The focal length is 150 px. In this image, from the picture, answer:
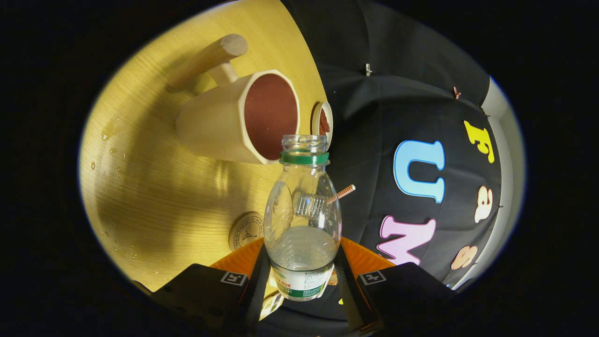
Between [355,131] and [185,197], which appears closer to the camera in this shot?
[185,197]

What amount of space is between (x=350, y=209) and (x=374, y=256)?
0.520 meters

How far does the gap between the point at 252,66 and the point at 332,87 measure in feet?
2.474

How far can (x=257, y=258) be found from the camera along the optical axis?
9.7 centimetres

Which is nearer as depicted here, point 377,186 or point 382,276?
point 382,276

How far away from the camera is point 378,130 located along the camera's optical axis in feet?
2.105

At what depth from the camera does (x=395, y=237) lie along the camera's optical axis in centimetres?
49.0

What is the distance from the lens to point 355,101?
74.0 cm

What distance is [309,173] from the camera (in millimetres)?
98

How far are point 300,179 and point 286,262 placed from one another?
0.238ft

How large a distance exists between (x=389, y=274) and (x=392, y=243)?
1.912ft

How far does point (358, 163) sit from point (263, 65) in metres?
0.552

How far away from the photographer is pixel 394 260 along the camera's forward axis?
45.8 centimetres

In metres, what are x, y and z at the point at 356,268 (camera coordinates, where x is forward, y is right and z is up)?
(0.081, 0.036, -0.073)

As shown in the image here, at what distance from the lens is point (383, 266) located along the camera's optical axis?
0.076 metres

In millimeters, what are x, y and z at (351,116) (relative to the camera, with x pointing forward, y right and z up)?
(721, 250, 348)

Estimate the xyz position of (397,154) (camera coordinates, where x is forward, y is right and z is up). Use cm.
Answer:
(58.0, 41.1, 10.0)

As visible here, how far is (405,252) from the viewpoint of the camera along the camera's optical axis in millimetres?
452

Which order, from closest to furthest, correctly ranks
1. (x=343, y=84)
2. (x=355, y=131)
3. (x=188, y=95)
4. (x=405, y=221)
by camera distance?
(x=188, y=95) → (x=405, y=221) → (x=355, y=131) → (x=343, y=84)

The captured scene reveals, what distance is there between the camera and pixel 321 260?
0.317 feet

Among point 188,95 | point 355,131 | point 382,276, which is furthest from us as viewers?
point 355,131

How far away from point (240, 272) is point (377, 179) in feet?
2.022

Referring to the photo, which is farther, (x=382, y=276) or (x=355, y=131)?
(x=355, y=131)
